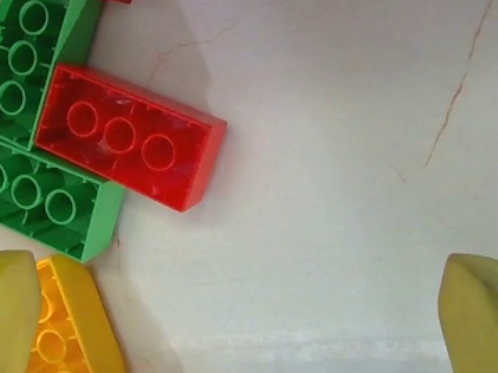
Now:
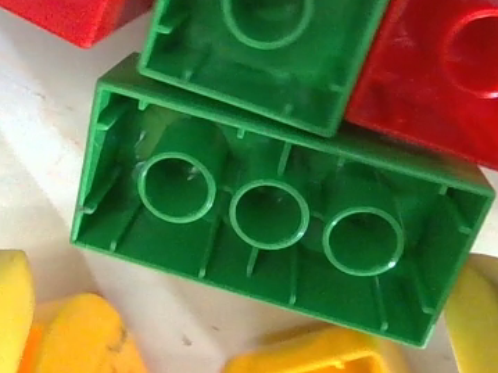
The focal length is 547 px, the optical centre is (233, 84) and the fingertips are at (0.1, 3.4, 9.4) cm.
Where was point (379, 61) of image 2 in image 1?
[44, 120]
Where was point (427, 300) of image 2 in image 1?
[83, 236]
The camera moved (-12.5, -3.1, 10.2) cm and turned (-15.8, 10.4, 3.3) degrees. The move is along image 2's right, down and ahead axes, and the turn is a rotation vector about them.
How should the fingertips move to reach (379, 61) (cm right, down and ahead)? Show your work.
Match in image 1: (44, 120)
Lens distortion: small
With the camera's turn undone = (44, 120) rotated by (15.8, -10.4, -3.3) degrees = (-83, -21)
Parallax in x = -83 − 379 = -462 px
Pixels from centre = -83 − 233 = -316 px
Depth = (focal length × move right − pixels from centre × move ahead) ÷ parallax = (547 × (-12.5) − (-316) × 10.2) ÷ (-462) = (-6837.5 − (-3223.2)) ÷ (-462) = -3614.3 ÷ (-462) = 7.8 cm
Right of the camera = (x − centre x) × depth ÷ focal length = (379 − 233) × 7.8 ÷ 547 = 2.1 cm
Down from the camera = (y − centre y) × depth ÷ focal length = (61 − 84) × 7.8 ÷ 547 = -0.3 cm
Offset = (right, down, depth) − fingertips = (2.1, -0.3, 7.8) − (0.1, 3.4, 9.4) = (2.0, -3.7, -1.6) cm
Would closing now pinch that exact spot? no
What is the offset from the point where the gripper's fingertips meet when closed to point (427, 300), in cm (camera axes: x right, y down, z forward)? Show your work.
Match in image 1: (83, 236)
Lens distortion: small
With the camera's turn undone = (83, 236) rotated by (15.8, -10.4, -3.3) degrees = (-17, 97)
Parallax in x = -17 − 427 = -444 px
Pixels from centre = -17 − 233 = -250 px
Depth = (focal length × move right − pixels from centre × move ahead) ÷ parallax = (547 × (-12.5) − (-250) × 10.2) ÷ (-444) = (-6837.5 − (-2550)) ÷ (-444) = -4287.5 ÷ (-444) = 9.7 cm
Right of the camera = (x − centre x) × depth ÷ focal length = (427 − 233) × 9.7 ÷ 547 = 3.4 cm
Down from the camera = (y − centre y) × depth ÷ focal length = (300 − 84) × 9.7 ÷ 547 = 3.8 cm
Offset = (right, down, depth) − fingertips = (3.4, 3.8, 9.7) − (0.1, 3.4, 9.4) = (3.3, 0.4, 0.3) cm
Would closing now pinch that exact spot? maybe
